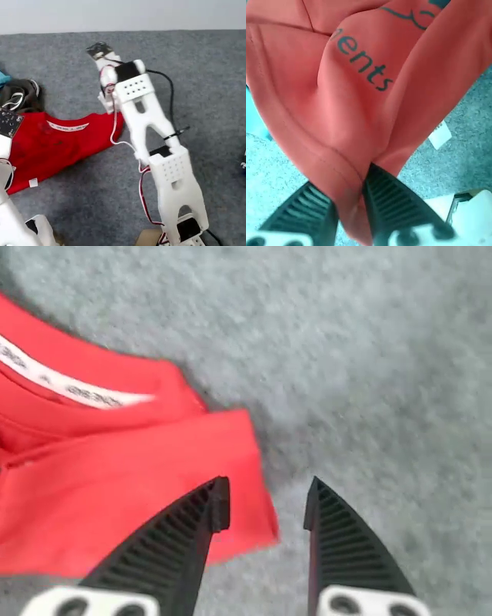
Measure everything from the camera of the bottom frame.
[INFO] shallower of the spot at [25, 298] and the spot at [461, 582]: spot at [25, 298]
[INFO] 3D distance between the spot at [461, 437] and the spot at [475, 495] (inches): 1.4
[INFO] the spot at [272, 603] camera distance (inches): 8.0
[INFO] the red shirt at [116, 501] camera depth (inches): 6.9
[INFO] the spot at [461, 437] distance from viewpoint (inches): 7.2
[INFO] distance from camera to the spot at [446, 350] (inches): 6.8
